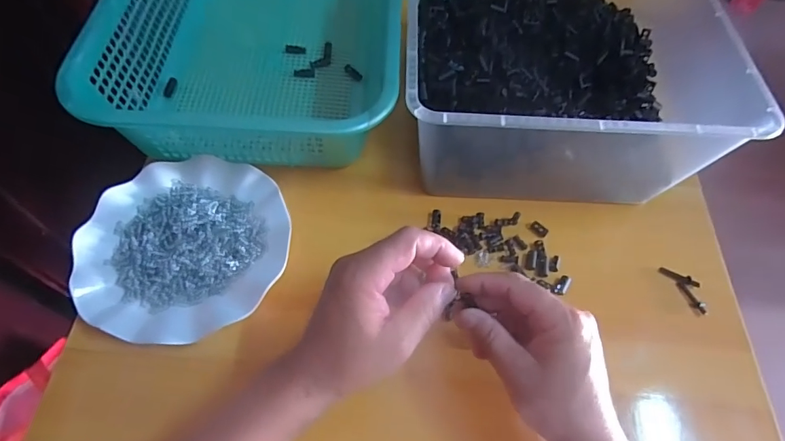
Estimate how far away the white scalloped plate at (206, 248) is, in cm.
42.1
